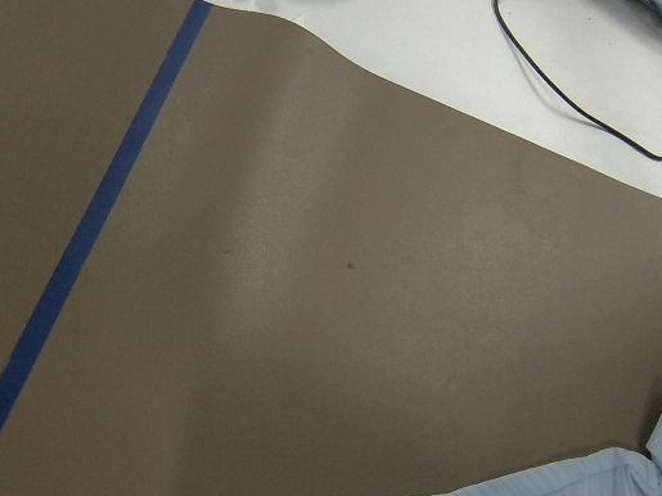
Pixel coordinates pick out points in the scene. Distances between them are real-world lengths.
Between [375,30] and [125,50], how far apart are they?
0.245 metres

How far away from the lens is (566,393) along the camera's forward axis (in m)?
0.305

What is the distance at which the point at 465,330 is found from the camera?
0.302 m

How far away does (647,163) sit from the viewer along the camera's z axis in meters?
0.524

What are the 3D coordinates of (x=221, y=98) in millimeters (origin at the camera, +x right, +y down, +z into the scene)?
(-57, -77, 311)

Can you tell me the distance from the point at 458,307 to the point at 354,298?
0.056m

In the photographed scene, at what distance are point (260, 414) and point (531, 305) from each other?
15.5 centimetres

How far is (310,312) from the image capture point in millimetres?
283

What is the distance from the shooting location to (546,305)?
0.321 meters

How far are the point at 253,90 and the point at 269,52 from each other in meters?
0.027

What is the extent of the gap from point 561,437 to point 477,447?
0.047m

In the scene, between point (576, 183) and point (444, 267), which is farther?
point (576, 183)

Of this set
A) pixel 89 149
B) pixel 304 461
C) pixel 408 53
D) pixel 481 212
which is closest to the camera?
pixel 304 461

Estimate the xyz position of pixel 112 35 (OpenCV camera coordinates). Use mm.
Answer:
(-112, -109, 307)

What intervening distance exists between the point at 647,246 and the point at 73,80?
327 millimetres

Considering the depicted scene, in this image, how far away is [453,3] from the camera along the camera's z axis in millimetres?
526

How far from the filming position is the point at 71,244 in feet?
0.864

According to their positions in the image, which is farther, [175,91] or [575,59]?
[575,59]

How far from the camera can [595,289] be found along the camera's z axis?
0.333 m

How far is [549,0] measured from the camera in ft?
1.840

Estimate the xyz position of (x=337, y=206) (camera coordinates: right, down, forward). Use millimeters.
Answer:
(3, -21, 308)

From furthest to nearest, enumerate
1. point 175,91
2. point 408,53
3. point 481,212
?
1. point 408,53
2. point 481,212
3. point 175,91

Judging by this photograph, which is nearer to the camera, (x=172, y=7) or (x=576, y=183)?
(x=172, y=7)
